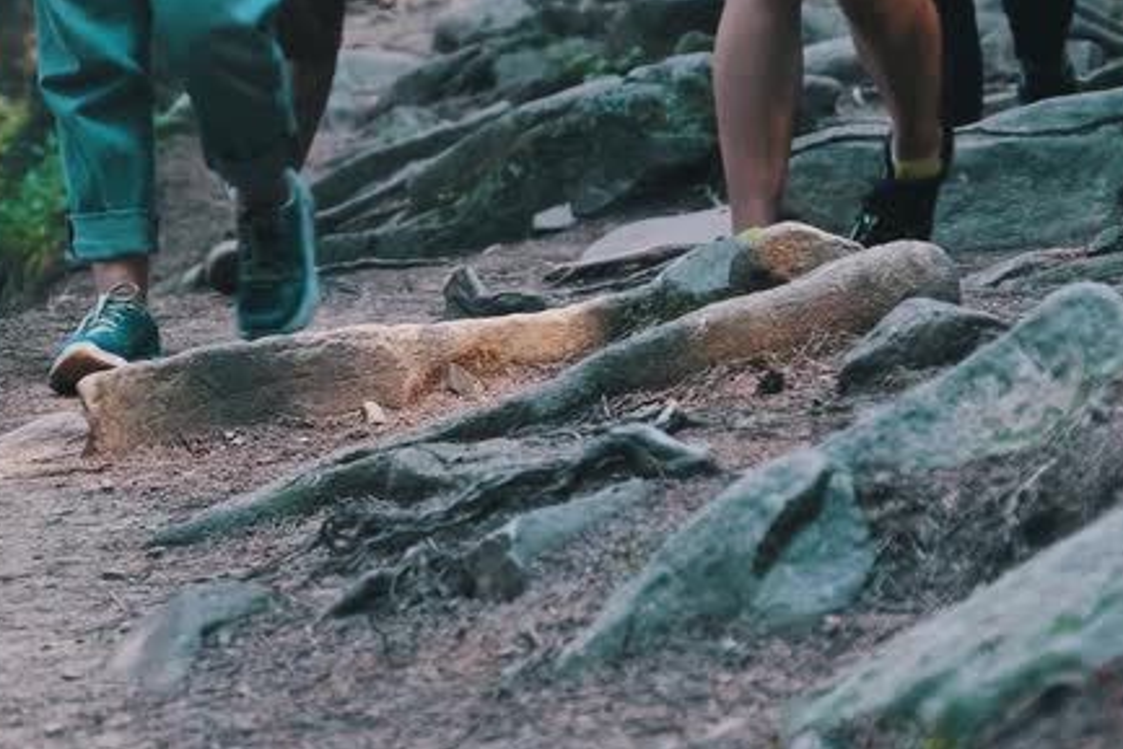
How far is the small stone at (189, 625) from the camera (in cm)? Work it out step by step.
Endpoints: (128, 684), (238, 580)
True span: about 20.0 cm
Span in the image = sqrt((238 - 128)^2 + (684 - 580)^2) = 151 px
Focal length: about 2570 px
Distance from the camera = focal length * true span / span in the image = 2570 * 20.0 / 151 = 340.4 cm
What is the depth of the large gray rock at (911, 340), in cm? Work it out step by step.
Endpoints: (837, 373), (1008, 323)
True span: about 26.8 cm
Span in the image = sqrt((1008 - 837)^2 + (373 - 323)^2) = 178 px
Distance from the camera = focal length * true span / span in the image = 2570 * 26.8 / 178 = 386.9 cm
